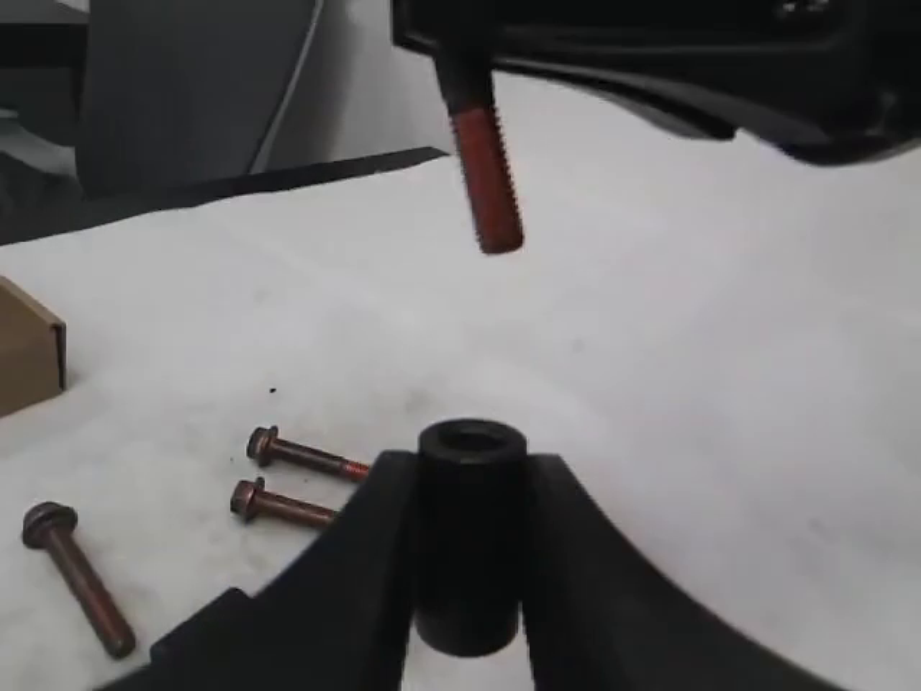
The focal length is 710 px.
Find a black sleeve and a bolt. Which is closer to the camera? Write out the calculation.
Black sleeve: pixel (468, 563), depth: about 10.7 cm
Bolt: pixel (485, 179), depth: about 12.8 cm
Comparison: 10.7 < 12.8
Answer: black sleeve
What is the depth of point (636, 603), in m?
0.07
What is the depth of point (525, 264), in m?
0.61
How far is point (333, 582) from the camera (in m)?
0.08
